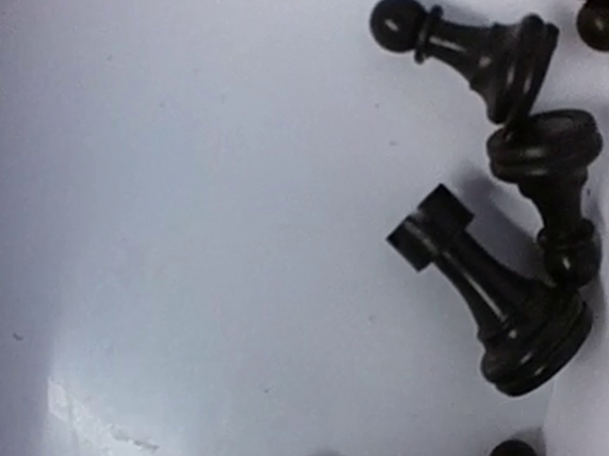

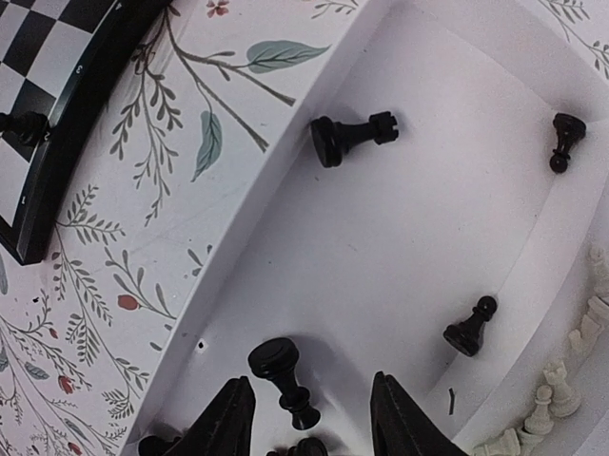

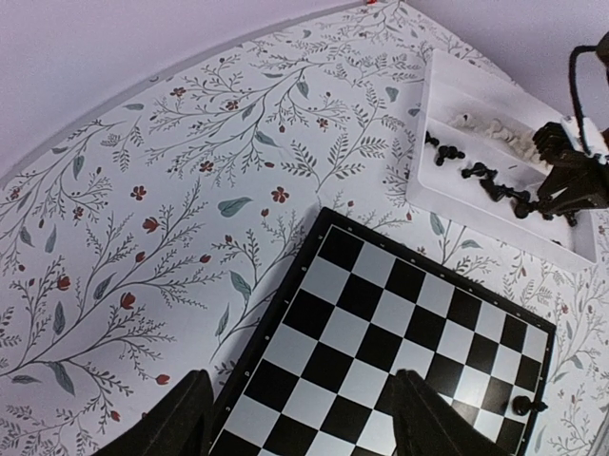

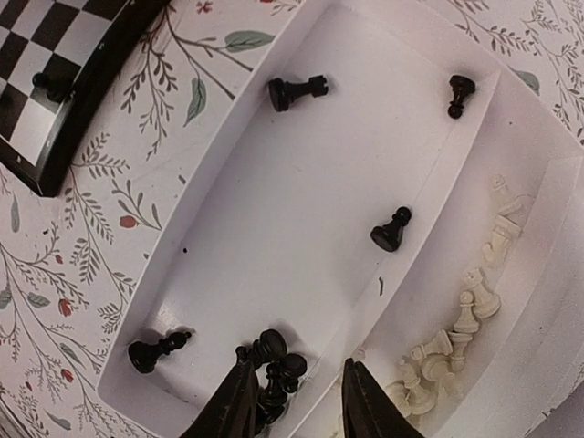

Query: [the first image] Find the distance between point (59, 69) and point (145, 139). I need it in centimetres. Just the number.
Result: 1.8
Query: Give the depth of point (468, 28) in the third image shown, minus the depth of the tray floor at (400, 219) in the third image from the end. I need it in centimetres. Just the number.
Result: 39.4
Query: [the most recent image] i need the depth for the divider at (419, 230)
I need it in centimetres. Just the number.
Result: 14.1
